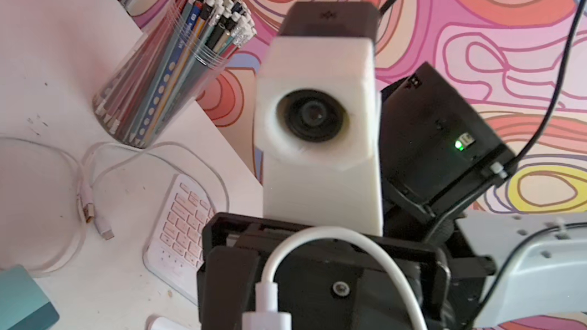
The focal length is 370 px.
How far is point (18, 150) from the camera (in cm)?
32.1
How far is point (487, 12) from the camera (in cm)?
53.8
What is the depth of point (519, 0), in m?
0.522
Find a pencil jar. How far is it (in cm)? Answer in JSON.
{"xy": [178, 57], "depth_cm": 37.8}
